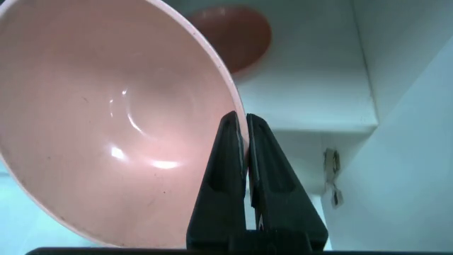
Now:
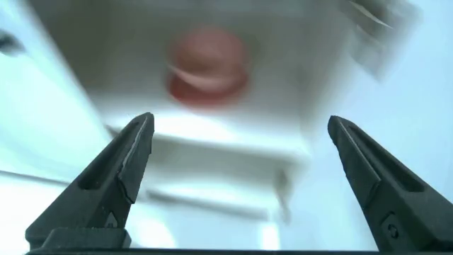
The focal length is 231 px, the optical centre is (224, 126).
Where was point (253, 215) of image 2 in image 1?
hidden
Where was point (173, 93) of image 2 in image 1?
hidden
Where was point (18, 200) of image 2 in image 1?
hidden
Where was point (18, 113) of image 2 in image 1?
out of view
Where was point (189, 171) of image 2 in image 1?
hidden
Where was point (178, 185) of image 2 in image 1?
hidden
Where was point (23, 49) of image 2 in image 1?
out of view
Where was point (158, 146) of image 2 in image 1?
hidden
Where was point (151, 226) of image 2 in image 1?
hidden
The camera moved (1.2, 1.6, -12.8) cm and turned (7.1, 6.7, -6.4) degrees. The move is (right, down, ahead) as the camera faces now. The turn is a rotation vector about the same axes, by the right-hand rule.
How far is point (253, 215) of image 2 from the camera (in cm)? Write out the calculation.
Match in image 1: hidden, so can't triangulate
Estimated depth ≈ 72.7 cm
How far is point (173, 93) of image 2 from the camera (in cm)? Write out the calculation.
Match in image 1: hidden, so can't triangulate
Estimated depth ≈ 46.2 cm
